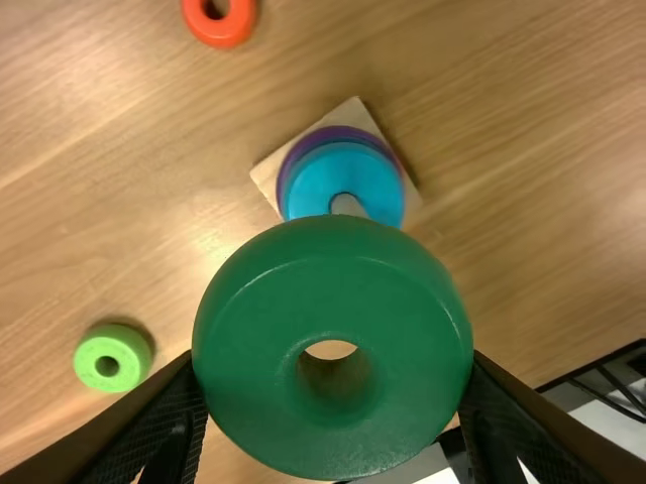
depth reading for the peg at 346,206 - 17.8 cm
measured depth of the spot at 410,274 - 7.2 cm
depth reading for the spot at 585,262 - 30.1 cm
closest to lens, the spot at 213,187 or the spot at 486,353 - the spot at 213,187
distance camera to the spot at 32,444 - 32.1 cm
